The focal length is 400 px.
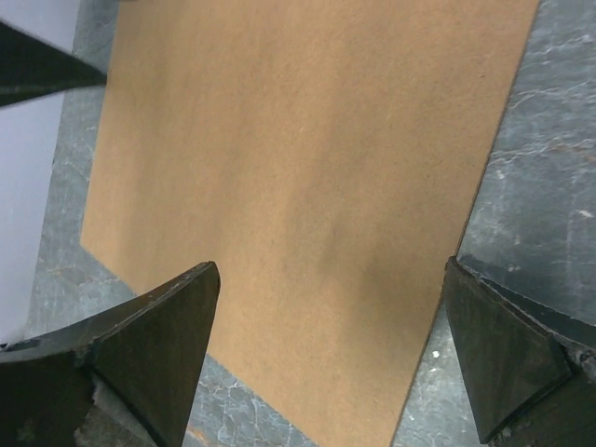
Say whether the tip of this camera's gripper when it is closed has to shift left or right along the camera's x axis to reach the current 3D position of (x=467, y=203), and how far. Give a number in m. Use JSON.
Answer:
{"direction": "right", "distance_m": 0.050}

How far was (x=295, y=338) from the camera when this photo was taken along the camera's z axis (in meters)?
0.195

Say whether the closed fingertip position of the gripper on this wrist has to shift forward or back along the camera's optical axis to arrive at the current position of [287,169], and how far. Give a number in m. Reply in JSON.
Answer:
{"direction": "forward", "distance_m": 0.052}

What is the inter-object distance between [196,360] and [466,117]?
0.125 m

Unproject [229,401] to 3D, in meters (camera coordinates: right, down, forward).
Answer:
(-0.037, 0.099, 0.227)

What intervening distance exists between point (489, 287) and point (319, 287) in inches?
3.54

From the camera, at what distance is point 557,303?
122 mm

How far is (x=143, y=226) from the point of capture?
0.946 ft

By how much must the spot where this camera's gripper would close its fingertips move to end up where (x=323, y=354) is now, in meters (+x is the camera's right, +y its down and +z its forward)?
(0.000, 0.043, 0.035)

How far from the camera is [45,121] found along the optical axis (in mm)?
434

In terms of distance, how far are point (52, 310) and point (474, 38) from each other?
41.5cm

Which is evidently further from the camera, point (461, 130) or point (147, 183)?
point (147, 183)

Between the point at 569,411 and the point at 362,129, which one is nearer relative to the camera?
the point at 569,411

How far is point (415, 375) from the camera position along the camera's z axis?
6.06 inches

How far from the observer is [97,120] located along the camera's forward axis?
1.116ft

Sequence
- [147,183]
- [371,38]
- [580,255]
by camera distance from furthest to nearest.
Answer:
1. [147,183]
2. [371,38]
3. [580,255]

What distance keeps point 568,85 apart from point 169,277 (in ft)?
0.780

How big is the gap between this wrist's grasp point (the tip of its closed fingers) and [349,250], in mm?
29

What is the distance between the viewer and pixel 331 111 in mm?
184

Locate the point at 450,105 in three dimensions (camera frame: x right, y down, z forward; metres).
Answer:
(0.058, -0.044, 0.147)

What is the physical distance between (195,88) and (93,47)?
156 millimetres

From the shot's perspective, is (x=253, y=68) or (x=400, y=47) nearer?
(x=400, y=47)

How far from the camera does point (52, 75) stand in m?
0.301

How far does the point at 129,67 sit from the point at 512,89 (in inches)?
10.67

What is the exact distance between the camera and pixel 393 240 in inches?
6.36

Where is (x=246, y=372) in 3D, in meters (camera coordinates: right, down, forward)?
(-0.027, 0.079, 0.218)

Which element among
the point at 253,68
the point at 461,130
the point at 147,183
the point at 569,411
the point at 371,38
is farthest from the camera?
the point at 147,183
